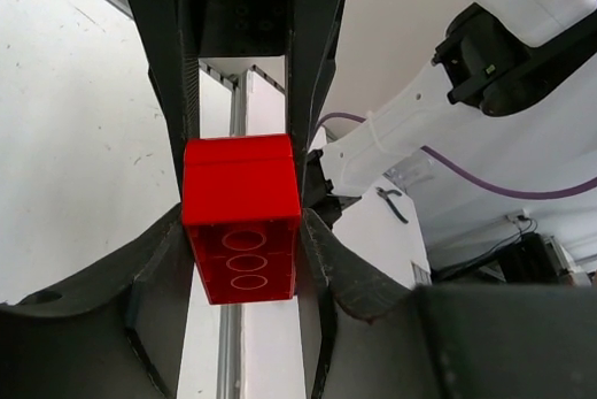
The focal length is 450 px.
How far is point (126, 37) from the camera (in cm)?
62.3
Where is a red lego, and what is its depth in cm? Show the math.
Location: (240, 189)
Edge pixels: (184, 223), (300, 216)
Span in the image = sqrt((300 - 184)**2 + (223 - 216)**2) = 116 px
Actual span ~ 3.1 cm
Depth = focal length * actual span / span in the image = 450 * 3.1 / 116 = 12.0 cm
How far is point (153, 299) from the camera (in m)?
0.09
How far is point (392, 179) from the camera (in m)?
1.13
